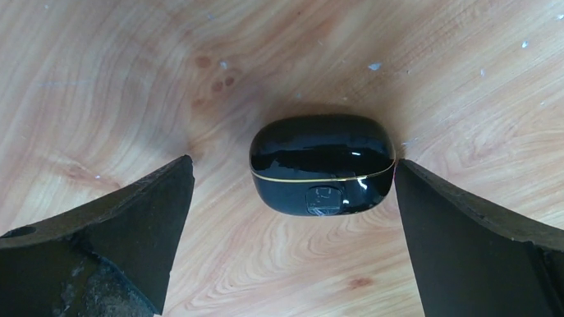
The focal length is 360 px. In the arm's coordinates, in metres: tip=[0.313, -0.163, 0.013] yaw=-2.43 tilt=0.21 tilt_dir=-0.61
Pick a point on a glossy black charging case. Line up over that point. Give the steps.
Glossy black charging case: at (323, 154)
Spot straight below the gripper: (293, 164)
Offset right in the image: about 0.010 m
Offset up in the image: about 0.023 m
Image right, in the arm's axes = (cos(yaw), sin(yaw)) = (cos(-2.43), sin(-2.43)) = (-0.757, -0.653)
Image up, in the arm's axes = (-sin(yaw), cos(yaw)) = (0.653, -0.757)
Move = offset right * image right + offset up * image up = 0.010 * (-0.757, -0.653) + 0.023 * (0.653, -0.757) = (0.007, -0.024) m
Target = tip + move = (0.313, -0.163) + (0.007, -0.024) = (0.320, -0.187) m
Length of the move = sqrt(0.007^2 + (-0.024)^2) = 0.025 m
Lined up already (within 0.02 m)? 0.025 >= 0.02, so no
